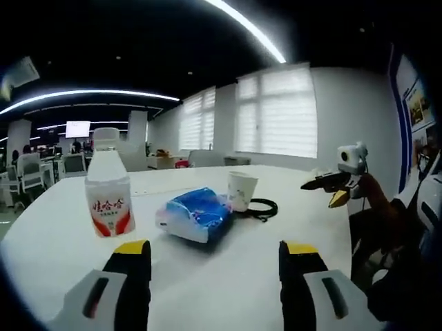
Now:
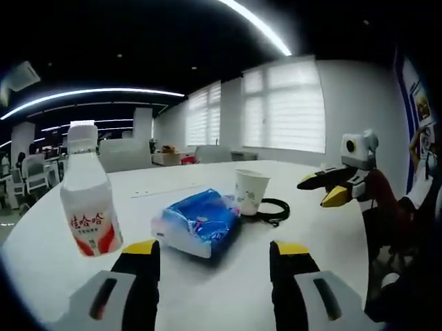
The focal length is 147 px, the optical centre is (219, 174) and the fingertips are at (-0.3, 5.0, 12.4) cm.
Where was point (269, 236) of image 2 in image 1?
[258, 230]
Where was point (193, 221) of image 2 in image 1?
[192, 212]
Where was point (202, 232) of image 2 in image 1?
[200, 221]
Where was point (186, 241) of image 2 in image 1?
[187, 228]
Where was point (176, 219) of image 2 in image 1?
[178, 209]
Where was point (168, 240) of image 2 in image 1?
[170, 229]
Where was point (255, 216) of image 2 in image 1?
[246, 213]
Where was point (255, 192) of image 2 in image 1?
[245, 191]
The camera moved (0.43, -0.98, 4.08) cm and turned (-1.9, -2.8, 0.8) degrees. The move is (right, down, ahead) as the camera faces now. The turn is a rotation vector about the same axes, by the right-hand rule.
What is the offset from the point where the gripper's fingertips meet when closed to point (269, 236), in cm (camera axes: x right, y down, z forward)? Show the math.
In image 1: (258, 230)
Lens distortion: too large to triangulate
Estimated depth ≈ 24.4 cm
Right of the camera ≈ 9.4 cm
Down from the camera ≈ 11.4 cm
From the fingertips = (right, down, depth) - fingertips = (9.4, 11.4, 24.4) - (-0.3, 5.0, 12.4) = (9.7, 6.4, 12.0) cm
Between the fingers? no
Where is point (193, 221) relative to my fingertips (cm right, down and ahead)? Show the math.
In image 1: (192, 212)
Lens distortion: small
Corrected for the turn = (192, 212) rotated by (1.9, 2.8, -0.8) degrees = (200, 207)
Parallax in y = 207 - 221 = -14 px
Pixels from centre = 207 - 174 = 33 px
Depth = (focal length * move down - pixels from centre * move ahead) / parallax = (147 * (-0.98) - 33 * 4.08) / (-14) = (-144.06 - 134.64) / (-14) = -278.7 / (-14) = 19.9 cm
Right of the camera ≈ -3.6 cm
Down from the camera ≈ 6.6 cm
From the fingertips = (right, down, depth) - fingertips = (-3.6, 6.6, 19.9) - (-0.3, 5.0, 12.4) = (-3.3, 1.6, 7.5) cm
Between the fingers? no
